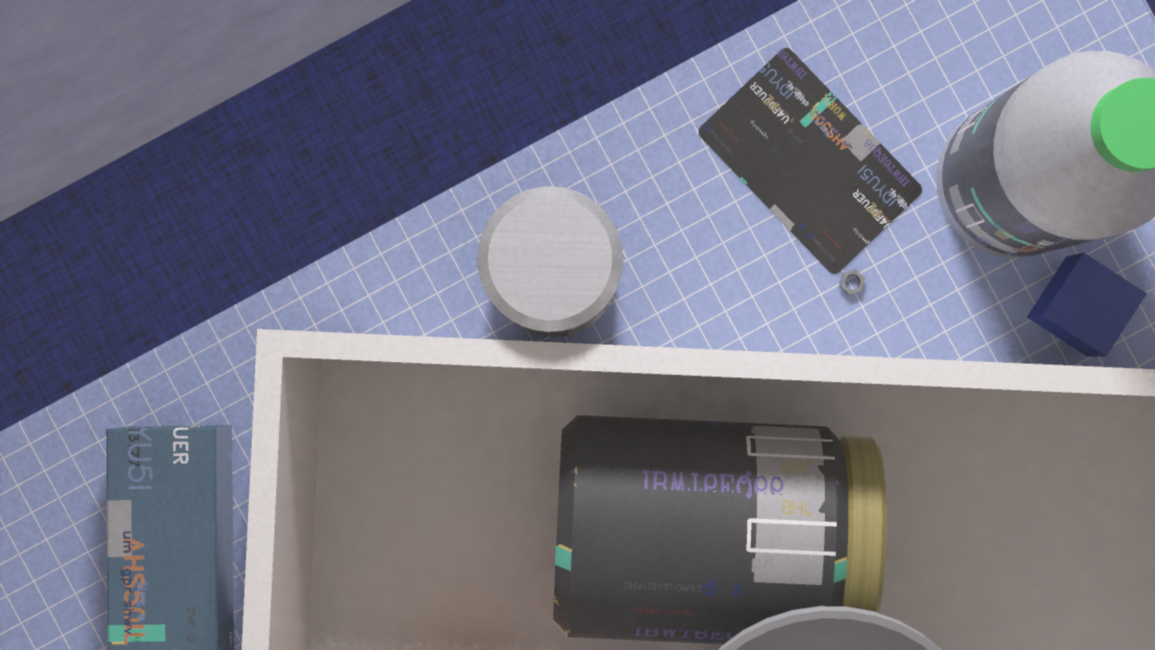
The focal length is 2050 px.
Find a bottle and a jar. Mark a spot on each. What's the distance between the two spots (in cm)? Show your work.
Bottle: pixel (1055, 158), depth ≈ 71.4 cm
Jar: pixel (712, 526), depth ≈ 78.4 cm
Offset across the image ≈ 17.7 cm
Depth offset = 78.4 − 71.4 = 7.0 cm
Total distance = √(offset across the image² + depth offset²) = √(17.7² + 7.0²) = 19.0 cm
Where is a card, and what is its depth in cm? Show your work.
Pixel: (809, 161)
Opposite edges: (741, 88), (879, 233)
Size in the image = √((879 − 741)² + (233 − 88)²) = 200 px
Actual size ≈ 8.6 cm
Depth = focal length × actual size ÷ size in the image = 2050 × 8.6 ÷ 200 = 88.2 cm
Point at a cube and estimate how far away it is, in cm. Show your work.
Pixel: (1086, 305)
Opposite edges: (1050, 281), (1123, 329)
Size in the image = √((1123 − 1050)² + (329 − 281)²) = 87 px
Actual size ≈ 3.6 cm
Depth = focal length × actual size ÷ size in the image = 2050 × 3.6 ÷ 87 = 84.8 cm
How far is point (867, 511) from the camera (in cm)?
79.0
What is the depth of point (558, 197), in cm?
74.4
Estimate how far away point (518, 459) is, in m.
0.873
